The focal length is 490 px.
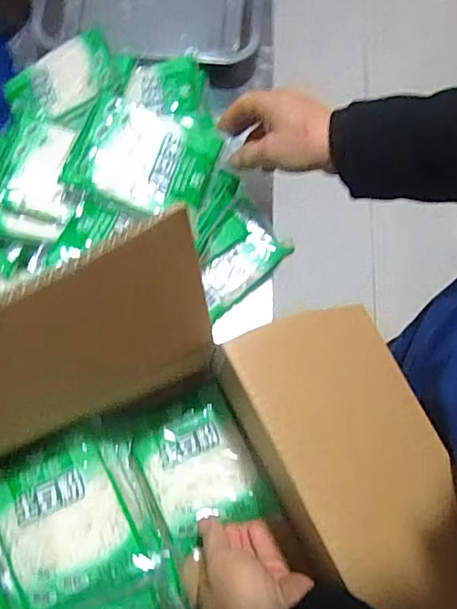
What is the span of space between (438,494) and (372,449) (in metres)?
0.062

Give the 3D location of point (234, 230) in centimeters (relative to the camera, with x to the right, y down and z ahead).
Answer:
(0.2, -8.7, 59.6)

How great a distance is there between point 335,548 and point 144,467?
213mm

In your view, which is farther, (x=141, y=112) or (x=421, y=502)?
(x=141, y=112)

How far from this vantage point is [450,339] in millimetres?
521

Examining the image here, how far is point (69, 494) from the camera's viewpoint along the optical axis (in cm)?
42.2

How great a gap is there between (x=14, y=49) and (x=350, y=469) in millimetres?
686

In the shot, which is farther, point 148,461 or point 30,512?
point 148,461

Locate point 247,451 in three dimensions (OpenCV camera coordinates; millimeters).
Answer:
(16, 157, 515)

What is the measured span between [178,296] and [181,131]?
193 mm

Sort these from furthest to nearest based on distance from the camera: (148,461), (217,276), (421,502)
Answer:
(217,276)
(148,461)
(421,502)

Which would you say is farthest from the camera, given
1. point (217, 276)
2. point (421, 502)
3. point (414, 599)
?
point (217, 276)

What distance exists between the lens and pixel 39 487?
41.8 centimetres

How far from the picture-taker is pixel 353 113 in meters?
0.477

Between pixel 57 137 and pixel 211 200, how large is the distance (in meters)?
0.193

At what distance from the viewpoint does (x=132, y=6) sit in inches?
28.19

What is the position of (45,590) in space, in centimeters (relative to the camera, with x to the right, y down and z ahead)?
(-16.2, 25.2, 40.1)

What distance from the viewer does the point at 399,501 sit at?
400mm

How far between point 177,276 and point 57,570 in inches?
11.33

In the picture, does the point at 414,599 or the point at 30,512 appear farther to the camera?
the point at 30,512

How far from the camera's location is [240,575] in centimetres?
36.4

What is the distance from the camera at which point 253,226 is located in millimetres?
591

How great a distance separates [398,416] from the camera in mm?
438
